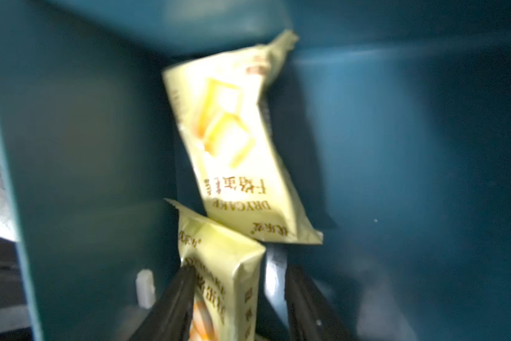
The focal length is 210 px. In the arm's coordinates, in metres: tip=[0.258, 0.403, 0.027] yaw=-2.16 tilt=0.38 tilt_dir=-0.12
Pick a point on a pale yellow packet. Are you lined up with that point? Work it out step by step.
Pale yellow packet: at (214, 86)
Spot straight below the gripper: (237, 280)
Error right in the picture ~ -0.009 m
Error up in the picture ~ 0.080 m
Picture right, in the arm's axes = (cos(yaw), sin(yaw)) = (cos(-2.16), sin(-2.16)) = (-0.556, -0.831)
Picture up, in the arm's axes = (-sin(yaw), cos(yaw)) = (0.831, -0.556)
Move = error right * picture right + error up * picture up = -0.009 * (-0.556, -0.831) + 0.080 * (0.831, -0.556) = (0.071, -0.037) m
Goal = tip + move = (0.258, 0.403) + (0.071, -0.037) = (0.329, 0.366) m
Distance to move = sqrt(0.071**2 + (-0.037)**2) = 0.080 m
Lined up (within 0.02 m)? 0.080 >= 0.02, so no
